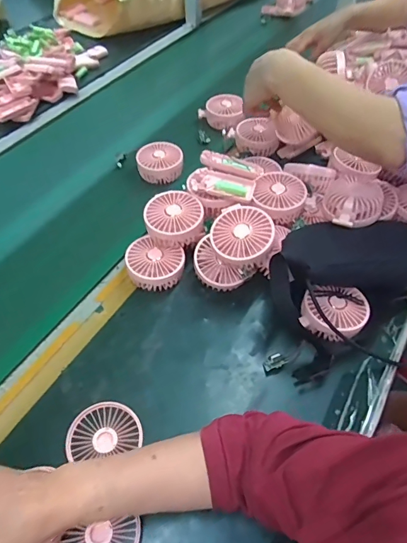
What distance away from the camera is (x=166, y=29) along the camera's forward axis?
1278mm

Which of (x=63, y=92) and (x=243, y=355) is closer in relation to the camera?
(x=243, y=355)

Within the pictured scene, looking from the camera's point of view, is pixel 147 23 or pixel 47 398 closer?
pixel 47 398

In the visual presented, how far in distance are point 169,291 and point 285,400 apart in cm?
23.3

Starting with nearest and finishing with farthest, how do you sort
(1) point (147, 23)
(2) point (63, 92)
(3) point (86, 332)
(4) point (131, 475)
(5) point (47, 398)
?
(4) point (131, 475) → (5) point (47, 398) → (3) point (86, 332) → (2) point (63, 92) → (1) point (147, 23)

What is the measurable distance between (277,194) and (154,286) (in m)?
0.240

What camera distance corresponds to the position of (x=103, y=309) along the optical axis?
588 mm

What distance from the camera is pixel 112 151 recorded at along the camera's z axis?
82.4cm

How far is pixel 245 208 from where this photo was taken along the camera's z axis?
57.2 cm

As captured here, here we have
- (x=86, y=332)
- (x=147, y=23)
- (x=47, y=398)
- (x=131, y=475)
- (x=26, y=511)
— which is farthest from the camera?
(x=147, y=23)

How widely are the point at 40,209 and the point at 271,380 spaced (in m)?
0.514

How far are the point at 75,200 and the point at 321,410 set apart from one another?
0.563m

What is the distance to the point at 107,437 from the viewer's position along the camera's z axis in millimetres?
471

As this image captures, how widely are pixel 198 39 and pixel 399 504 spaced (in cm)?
141.3

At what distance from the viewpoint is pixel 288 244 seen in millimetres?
585

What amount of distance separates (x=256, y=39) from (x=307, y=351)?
1.115 metres

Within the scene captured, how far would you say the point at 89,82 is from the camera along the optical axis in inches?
41.91

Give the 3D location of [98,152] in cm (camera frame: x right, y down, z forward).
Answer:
(-21.5, -24.4, 82.1)

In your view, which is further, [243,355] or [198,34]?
[198,34]

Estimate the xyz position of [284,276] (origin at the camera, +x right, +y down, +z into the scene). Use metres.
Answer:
(0.105, 0.007, 0.514)

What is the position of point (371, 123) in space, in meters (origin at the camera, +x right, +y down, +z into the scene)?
(0.222, -0.196, 0.538)

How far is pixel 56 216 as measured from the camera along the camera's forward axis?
2.413 feet

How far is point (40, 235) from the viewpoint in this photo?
2.348 ft
